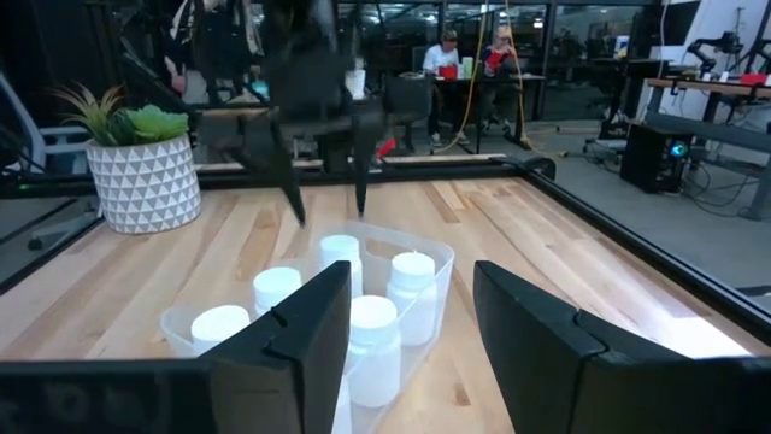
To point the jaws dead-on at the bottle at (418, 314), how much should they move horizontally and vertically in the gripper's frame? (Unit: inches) The in-plane displacement from the gripper axis to the bottle at (418, 314) amounts to 0.6 inches to the right and 4.3 inches down.
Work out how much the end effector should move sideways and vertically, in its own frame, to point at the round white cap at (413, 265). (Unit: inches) Go 0.5 inches to the right and 3.7 inches down.
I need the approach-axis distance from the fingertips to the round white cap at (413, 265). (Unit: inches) It's 7.5 inches.
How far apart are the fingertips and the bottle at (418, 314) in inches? About 7.2 inches.
